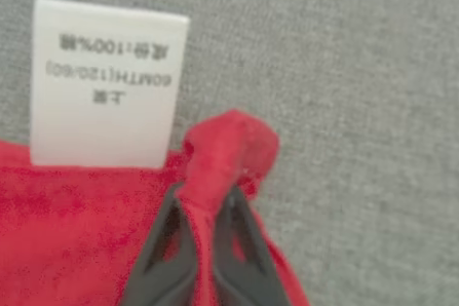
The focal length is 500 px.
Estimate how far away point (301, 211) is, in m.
0.10
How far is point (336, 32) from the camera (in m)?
0.13
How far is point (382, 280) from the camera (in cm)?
9.7
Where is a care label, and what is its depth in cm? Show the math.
Position in the image: (107, 82)
Endpoints: (30, 80), (178, 87)
Size in pixels = √((178 − 30)² + (87 − 80)²) = 148 px
Real size ≈ 2.5 cm
Distance from the camera = focal length × real size / size in pixels = 500 × 2.5 / 148 = 8.4 cm
